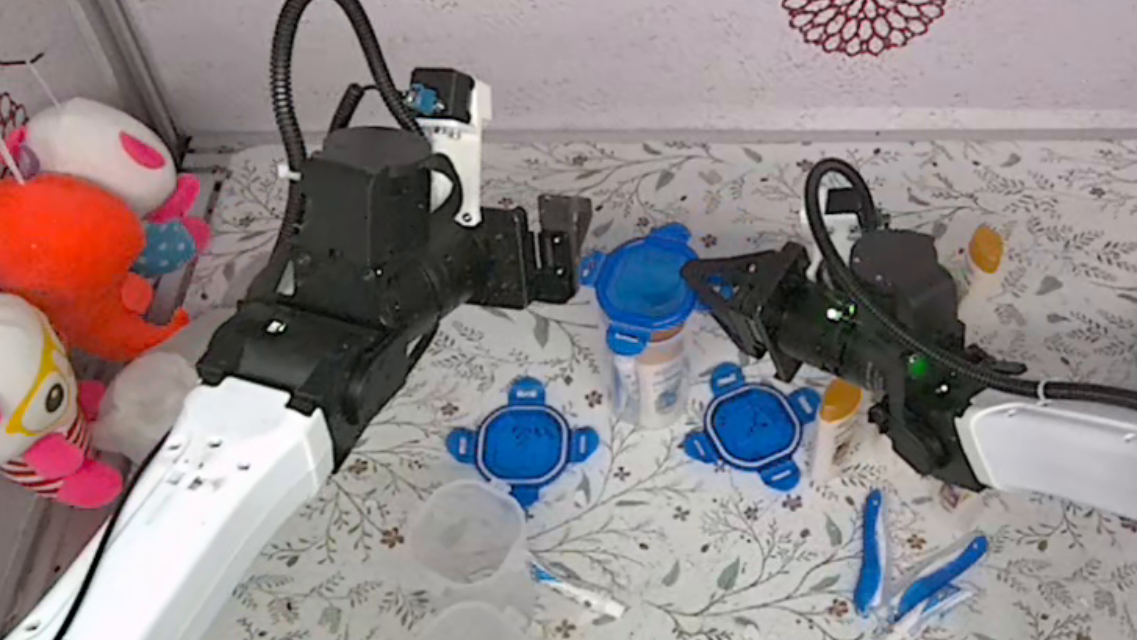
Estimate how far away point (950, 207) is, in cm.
118.8
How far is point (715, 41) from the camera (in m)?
1.205
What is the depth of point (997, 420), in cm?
68.3
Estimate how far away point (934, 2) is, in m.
1.170
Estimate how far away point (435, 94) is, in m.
0.685
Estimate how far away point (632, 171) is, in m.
1.223
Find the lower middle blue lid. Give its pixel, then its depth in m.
(757, 427), 1.020 m
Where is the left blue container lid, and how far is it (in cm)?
(527, 445), 101.2 cm
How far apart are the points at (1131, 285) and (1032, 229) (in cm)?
10.8
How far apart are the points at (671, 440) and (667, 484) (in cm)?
4.1
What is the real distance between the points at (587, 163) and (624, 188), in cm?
5.3
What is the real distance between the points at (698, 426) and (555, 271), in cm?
34.1
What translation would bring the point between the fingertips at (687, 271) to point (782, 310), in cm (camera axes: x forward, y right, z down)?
-7.9, 6.6, 2.6
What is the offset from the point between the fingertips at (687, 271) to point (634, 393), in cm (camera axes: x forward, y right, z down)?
6.9, -4.3, 10.3
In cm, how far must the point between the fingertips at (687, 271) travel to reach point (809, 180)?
15.3
